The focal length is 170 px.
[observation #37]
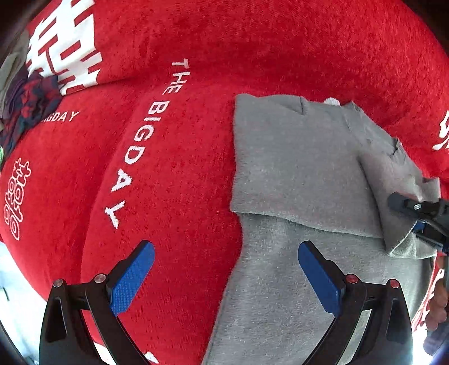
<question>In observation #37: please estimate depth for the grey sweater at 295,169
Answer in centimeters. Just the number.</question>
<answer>17.0</answer>
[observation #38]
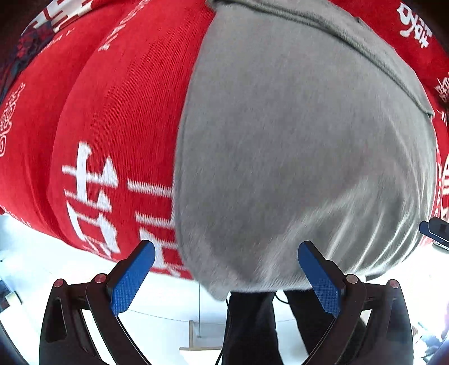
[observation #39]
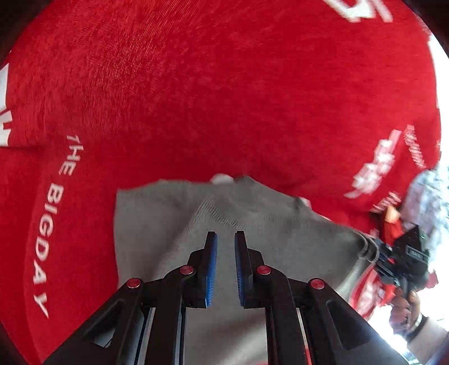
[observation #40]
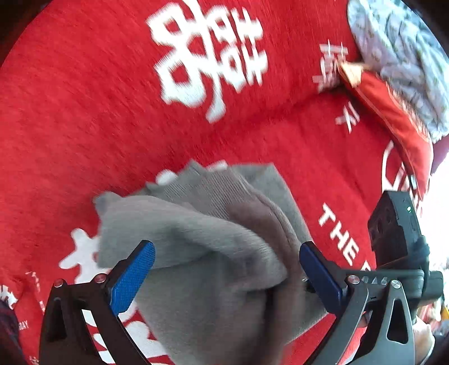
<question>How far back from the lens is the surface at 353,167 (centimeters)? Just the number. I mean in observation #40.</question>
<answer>30.2</answer>
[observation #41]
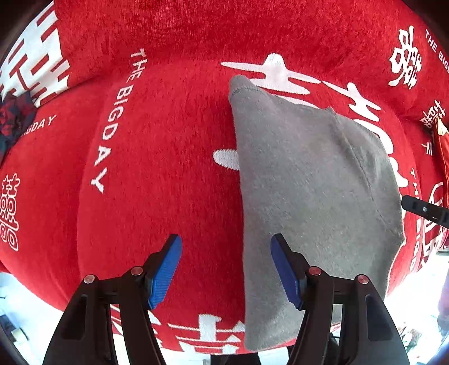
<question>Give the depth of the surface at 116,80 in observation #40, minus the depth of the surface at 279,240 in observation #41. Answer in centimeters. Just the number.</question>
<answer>3.7</answer>
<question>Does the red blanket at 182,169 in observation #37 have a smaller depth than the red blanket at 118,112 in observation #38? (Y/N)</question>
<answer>N</answer>
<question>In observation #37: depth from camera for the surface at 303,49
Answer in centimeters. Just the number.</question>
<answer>16.6</answer>
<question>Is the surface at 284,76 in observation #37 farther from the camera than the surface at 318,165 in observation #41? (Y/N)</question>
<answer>Y</answer>
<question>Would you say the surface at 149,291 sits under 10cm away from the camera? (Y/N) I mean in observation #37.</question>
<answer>N</answer>
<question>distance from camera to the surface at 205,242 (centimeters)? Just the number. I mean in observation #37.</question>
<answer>16.0</answer>
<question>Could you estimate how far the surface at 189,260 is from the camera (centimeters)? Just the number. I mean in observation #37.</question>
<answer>15.4</answer>
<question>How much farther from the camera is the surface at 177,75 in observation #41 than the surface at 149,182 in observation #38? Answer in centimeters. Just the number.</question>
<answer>10.5</answer>
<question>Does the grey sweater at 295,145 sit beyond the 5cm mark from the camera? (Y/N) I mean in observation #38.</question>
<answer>Y</answer>
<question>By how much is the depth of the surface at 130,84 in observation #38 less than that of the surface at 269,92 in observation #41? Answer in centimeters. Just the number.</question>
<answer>11.7</answer>
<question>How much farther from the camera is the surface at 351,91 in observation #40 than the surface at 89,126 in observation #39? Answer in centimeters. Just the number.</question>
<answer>16.9</answer>
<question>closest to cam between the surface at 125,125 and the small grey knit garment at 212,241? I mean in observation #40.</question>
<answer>small grey knit garment at 212,241</answer>
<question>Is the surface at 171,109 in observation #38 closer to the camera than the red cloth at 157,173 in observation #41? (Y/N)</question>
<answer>Y</answer>
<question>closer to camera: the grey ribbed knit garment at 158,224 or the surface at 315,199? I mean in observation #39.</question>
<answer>grey ribbed knit garment at 158,224</answer>
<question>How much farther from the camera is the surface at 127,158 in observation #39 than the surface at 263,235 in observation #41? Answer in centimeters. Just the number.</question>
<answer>8.7</answer>
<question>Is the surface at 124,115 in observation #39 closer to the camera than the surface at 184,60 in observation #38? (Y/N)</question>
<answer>N</answer>
